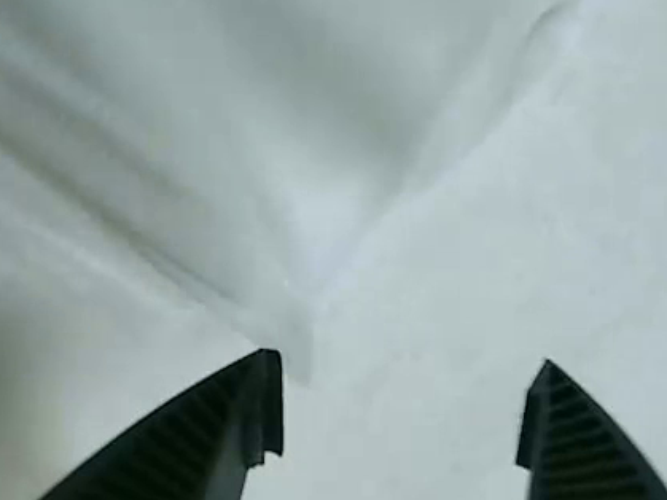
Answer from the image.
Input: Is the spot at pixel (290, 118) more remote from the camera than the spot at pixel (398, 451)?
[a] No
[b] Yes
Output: a
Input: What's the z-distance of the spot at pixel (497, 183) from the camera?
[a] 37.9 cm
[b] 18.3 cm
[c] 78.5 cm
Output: b
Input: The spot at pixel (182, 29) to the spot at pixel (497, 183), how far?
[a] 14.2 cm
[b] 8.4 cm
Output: b
